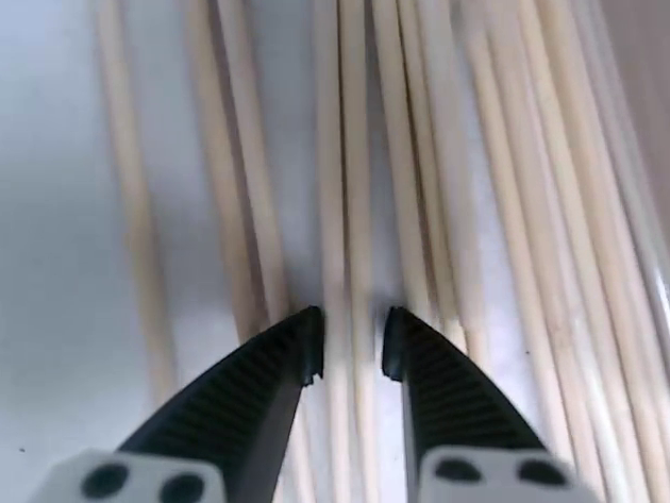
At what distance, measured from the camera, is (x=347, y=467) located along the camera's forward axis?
0.439 ft

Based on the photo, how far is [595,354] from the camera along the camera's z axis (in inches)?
5.25

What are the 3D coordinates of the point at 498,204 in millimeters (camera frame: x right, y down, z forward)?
(43, -12, 126)

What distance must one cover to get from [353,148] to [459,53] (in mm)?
35

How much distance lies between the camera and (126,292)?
0.408 ft

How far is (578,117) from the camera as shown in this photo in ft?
0.40

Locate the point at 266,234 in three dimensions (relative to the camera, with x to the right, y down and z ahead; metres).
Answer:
(-0.018, -0.004, 0.125)

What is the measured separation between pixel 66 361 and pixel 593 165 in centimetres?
14.6

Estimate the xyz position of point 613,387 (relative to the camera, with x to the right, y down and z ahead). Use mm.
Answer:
(79, 39, 135)

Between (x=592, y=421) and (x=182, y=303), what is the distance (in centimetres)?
12.0

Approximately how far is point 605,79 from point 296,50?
7.8 centimetres

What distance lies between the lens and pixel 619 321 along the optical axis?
0.13 metres

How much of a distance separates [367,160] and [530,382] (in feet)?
0.26

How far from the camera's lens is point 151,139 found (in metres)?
0.12

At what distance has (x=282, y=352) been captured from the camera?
0.11m

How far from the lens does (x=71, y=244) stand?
0.398ft

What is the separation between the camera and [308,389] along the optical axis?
0.13 meters
